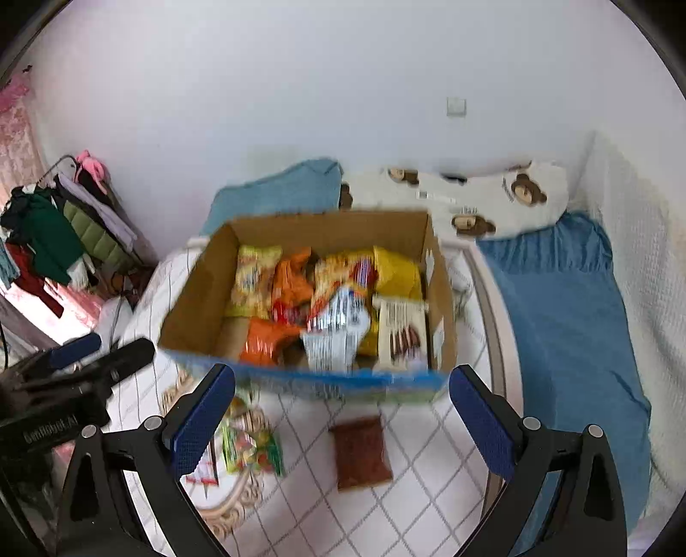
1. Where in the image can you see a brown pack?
(362, 451)
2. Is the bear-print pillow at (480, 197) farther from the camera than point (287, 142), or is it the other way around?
point (287, 142)
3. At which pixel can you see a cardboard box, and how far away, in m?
(193, 295), 0.33 meters
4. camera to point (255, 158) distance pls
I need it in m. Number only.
1.09
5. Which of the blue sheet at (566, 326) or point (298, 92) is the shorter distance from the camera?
blue sheet at (566, 326)
